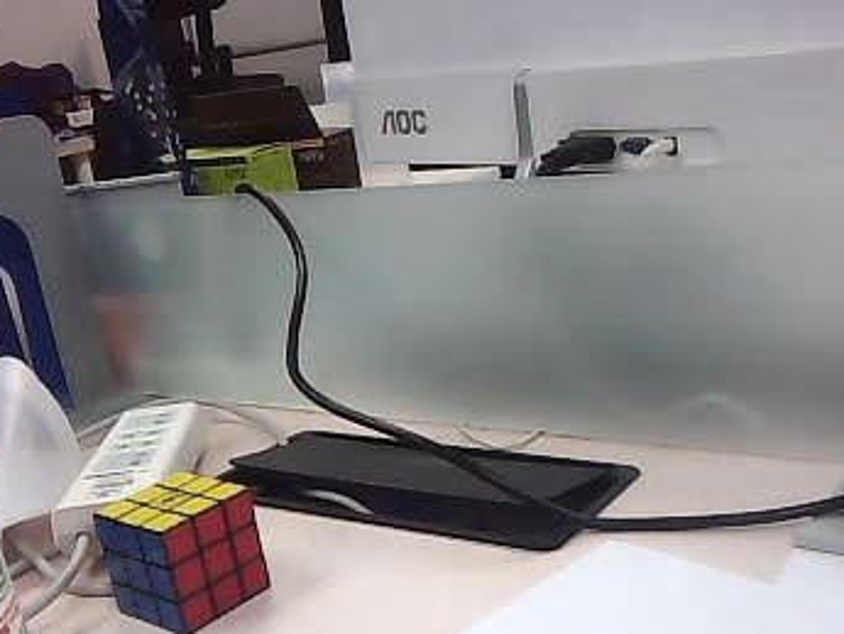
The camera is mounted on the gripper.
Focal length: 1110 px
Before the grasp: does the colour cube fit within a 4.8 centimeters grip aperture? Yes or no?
no
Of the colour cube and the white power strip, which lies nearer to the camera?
the colour cube
